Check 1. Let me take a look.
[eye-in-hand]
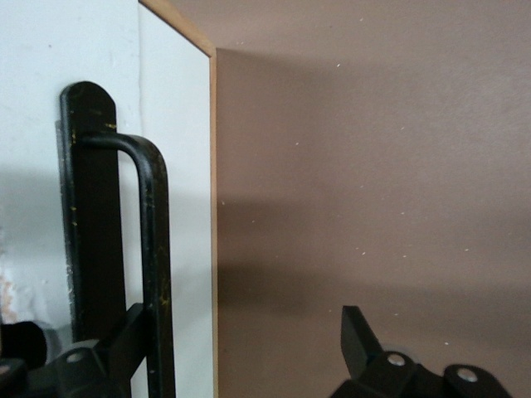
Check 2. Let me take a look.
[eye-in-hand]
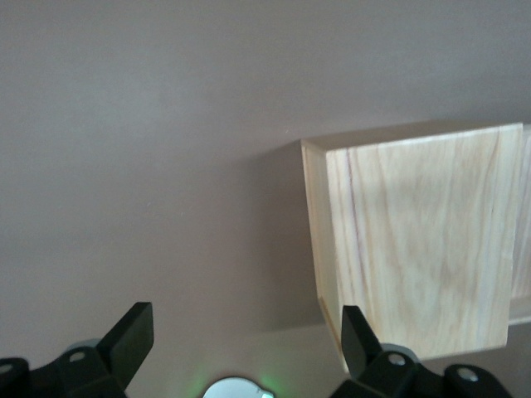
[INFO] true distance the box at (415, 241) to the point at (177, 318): 50.9 centimetres
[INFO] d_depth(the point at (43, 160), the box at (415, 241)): 15.0 centimetres
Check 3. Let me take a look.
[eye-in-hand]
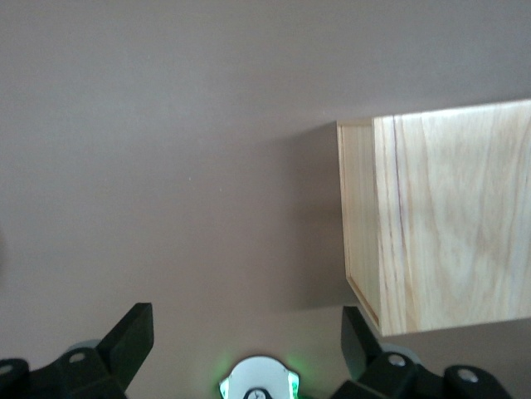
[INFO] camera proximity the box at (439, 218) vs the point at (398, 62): the box at (439, 218)
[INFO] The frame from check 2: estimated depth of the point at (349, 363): 13.4 centimetres
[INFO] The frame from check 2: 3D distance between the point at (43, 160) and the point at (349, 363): 66.1 centimetres
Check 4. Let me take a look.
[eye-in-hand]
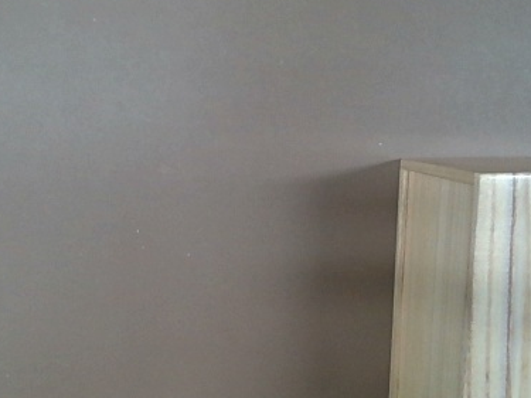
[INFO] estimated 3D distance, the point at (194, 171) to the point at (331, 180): 16.0 centimetres
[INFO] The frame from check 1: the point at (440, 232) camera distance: 25.6 centimetres
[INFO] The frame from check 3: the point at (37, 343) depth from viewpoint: 72.7 centimetres
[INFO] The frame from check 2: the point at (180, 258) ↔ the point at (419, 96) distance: 56.3 centimetres
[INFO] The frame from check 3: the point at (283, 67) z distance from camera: 61.9 centimetres
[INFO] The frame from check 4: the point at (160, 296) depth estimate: 65.4 centimetres
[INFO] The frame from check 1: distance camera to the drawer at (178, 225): 23.6 centimetres
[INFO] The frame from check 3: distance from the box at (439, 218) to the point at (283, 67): 38.9 centimetres
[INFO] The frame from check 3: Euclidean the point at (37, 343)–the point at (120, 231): 34.2 centimetres
